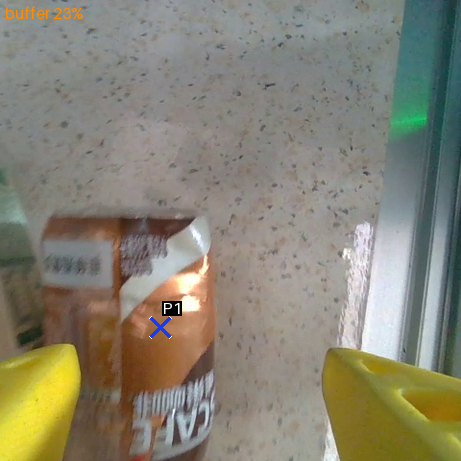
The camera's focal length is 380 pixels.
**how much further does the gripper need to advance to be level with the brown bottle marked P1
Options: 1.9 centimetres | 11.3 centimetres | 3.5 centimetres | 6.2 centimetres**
1.9 centimetres

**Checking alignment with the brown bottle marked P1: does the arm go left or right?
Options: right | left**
left

